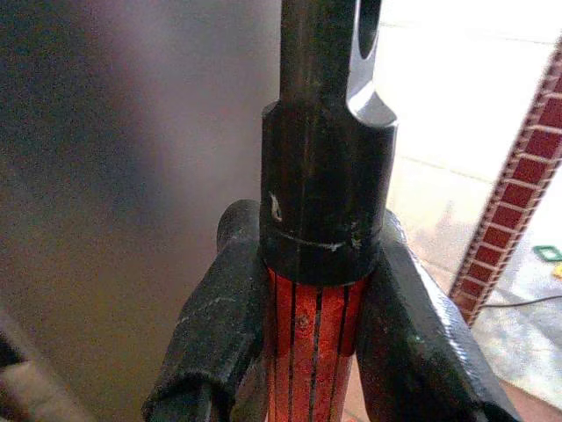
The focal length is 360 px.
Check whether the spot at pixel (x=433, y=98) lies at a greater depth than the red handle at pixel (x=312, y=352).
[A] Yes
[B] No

A

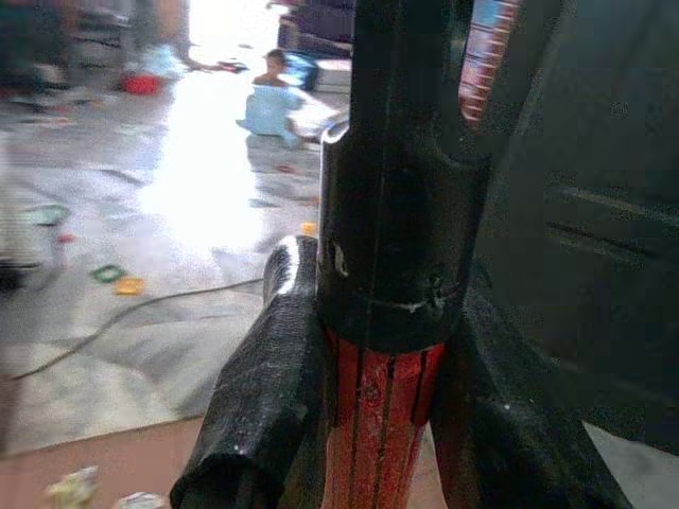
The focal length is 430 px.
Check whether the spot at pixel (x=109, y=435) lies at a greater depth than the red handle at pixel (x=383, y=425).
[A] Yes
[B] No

A

